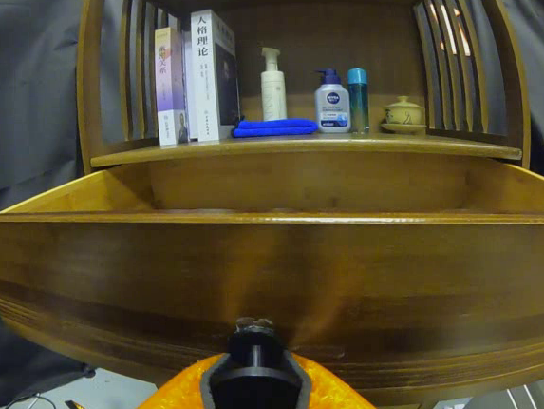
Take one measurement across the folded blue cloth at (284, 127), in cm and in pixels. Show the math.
True span ~ 13.4 cm
Edges: (234, 129), (317, 126)
Span in the image = sqrt((317 - 234)**2 + (129 - 126)**2) = 83 px
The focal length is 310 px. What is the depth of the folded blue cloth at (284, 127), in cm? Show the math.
Depth = focal length * true span / span in the image = 310 * 13.4 / 83 = 50.0 cm
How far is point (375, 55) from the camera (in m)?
0.526
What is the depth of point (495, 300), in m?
0.117
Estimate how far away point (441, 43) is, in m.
0.394
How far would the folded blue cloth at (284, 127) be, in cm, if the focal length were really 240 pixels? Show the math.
Depth = focal length * true span / span in the image = 240 * 13.4 / 83 = 38.7 cm
